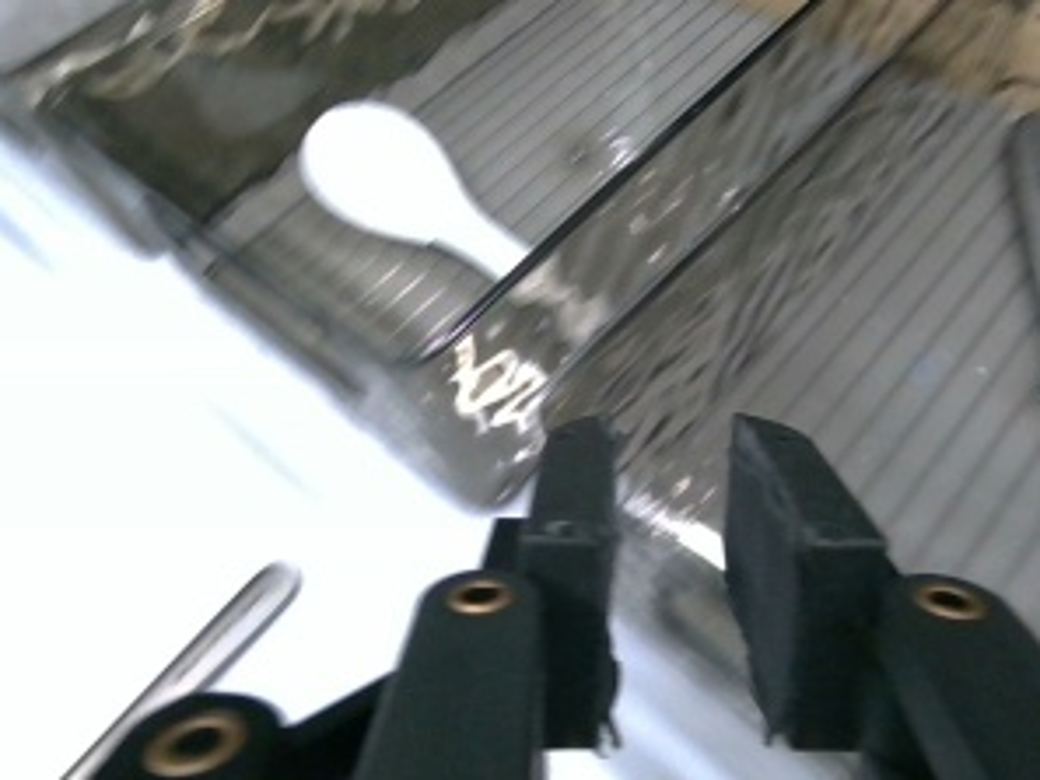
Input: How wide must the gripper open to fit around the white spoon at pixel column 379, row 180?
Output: 3.5 cm
